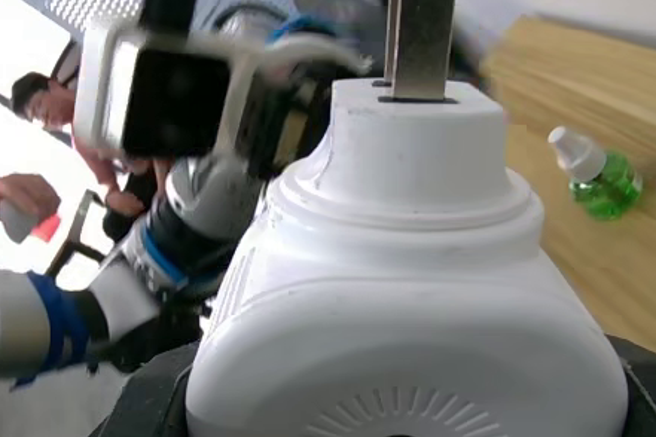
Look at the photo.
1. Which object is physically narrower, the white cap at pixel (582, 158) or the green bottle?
The white cap
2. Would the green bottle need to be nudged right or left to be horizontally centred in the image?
Left
